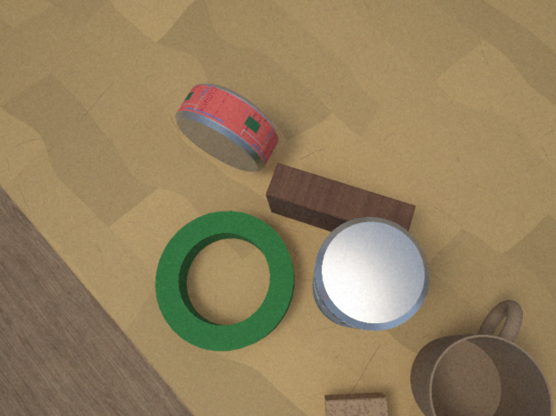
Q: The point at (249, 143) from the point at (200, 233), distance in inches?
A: 3.5 in
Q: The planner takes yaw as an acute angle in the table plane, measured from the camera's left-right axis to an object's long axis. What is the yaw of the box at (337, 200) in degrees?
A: 20°
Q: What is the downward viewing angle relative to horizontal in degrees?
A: 74°
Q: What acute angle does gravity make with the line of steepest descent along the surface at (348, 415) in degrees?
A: 90°
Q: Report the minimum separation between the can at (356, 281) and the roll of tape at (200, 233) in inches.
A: 0.6 in
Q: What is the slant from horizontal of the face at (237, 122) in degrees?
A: 27°
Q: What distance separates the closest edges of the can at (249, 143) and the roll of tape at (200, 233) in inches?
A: 1.5 in
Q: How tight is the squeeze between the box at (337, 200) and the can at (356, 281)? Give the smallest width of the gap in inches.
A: 0.3 in
